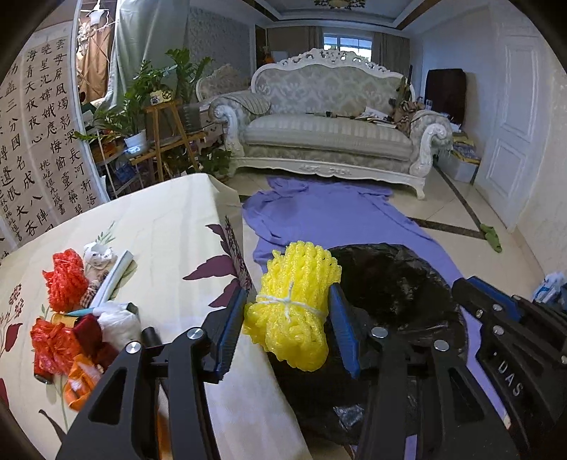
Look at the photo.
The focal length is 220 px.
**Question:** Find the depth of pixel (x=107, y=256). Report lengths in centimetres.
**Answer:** 19.9 centimetres.

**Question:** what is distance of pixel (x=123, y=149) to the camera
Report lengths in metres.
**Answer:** 0.990 metres.

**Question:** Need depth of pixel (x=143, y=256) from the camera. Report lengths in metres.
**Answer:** 0.214 metres.

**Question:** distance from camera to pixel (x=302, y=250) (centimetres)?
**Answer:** 12.8 centimetres.

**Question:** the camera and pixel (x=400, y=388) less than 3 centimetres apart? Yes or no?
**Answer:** No.

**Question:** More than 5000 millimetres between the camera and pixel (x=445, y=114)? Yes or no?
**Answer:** No.

